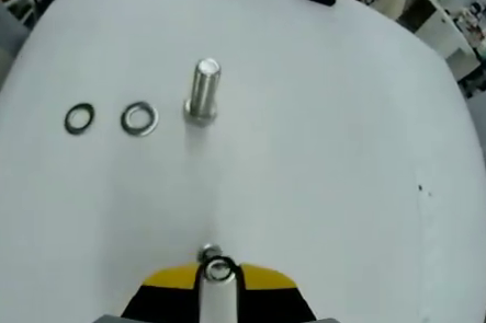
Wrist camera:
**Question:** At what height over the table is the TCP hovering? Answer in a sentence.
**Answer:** The fingertips are 5.4cm off the table.

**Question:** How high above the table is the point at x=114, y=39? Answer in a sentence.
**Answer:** The point at x=114, y=39 is 0.0cm above the table.

